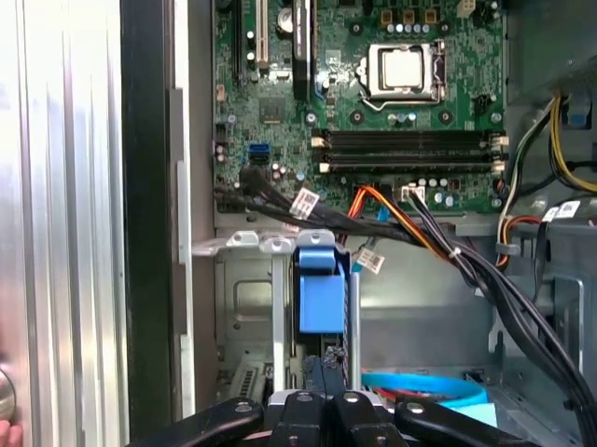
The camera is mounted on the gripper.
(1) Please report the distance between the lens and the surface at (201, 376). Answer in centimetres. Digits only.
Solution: 25.5
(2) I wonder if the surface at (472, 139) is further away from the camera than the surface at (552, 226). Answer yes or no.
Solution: Yes
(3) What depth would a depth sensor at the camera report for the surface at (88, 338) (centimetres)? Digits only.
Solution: 33.3
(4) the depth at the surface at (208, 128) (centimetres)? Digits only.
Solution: 30.0
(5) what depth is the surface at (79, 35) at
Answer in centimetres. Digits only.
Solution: 32.6
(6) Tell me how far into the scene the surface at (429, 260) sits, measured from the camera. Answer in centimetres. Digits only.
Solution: 33.3
